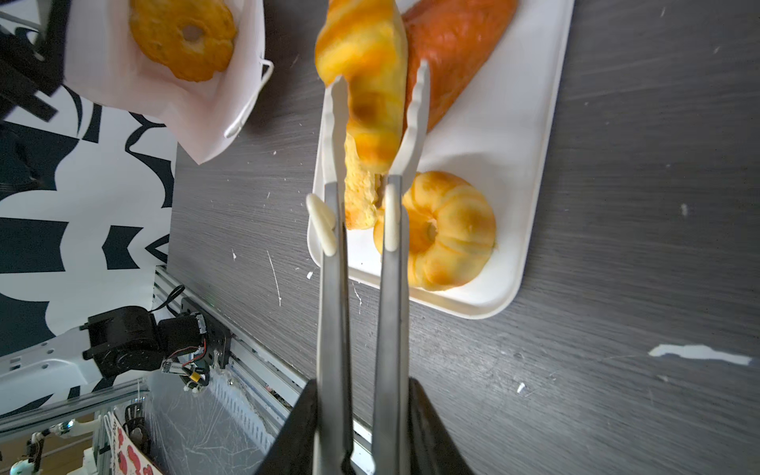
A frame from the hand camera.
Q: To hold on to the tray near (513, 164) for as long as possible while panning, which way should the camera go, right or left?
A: Right.
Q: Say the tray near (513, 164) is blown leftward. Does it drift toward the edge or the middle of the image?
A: The middle.
